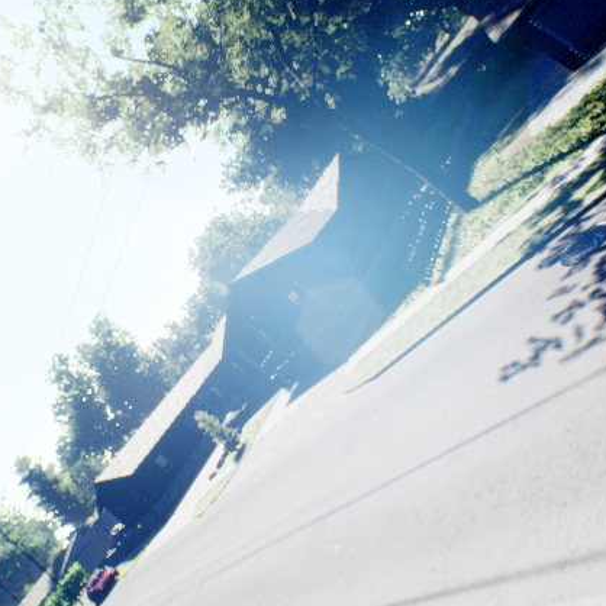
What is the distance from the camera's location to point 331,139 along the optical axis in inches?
1831

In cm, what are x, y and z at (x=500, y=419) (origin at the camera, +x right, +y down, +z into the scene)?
(329, 195, 866)

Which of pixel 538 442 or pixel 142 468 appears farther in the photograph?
pixel 142 468

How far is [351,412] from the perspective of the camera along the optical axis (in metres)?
15.8

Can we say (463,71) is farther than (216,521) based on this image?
Yes

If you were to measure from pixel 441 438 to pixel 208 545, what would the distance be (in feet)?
47.2

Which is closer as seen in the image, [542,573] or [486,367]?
[542,573]

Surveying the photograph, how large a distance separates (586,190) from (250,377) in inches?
1225

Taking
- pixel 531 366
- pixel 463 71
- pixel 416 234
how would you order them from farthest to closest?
1. pixel 463 71
2. pixel 416 234
3. pixel 531 366

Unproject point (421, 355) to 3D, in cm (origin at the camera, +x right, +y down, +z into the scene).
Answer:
(322, 144, 1396)

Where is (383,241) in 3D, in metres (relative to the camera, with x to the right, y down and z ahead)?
(4.57, -3.81, 28.51)

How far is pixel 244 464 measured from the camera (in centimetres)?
2493

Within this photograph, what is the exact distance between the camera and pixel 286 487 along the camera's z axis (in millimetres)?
16266

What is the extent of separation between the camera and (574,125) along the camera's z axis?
16006 millimetres

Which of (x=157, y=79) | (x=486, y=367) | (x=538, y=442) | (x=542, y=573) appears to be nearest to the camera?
(x=542, y=573)

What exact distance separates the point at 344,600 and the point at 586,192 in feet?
33.6

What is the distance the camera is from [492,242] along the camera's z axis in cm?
1495

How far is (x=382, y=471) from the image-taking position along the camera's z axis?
1111 cm

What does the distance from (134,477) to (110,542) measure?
140 ft

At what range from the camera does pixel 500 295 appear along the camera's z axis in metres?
12.1

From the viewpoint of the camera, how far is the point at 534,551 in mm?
6307

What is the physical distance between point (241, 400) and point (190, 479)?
27.2ft

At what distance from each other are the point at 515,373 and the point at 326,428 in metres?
8.79
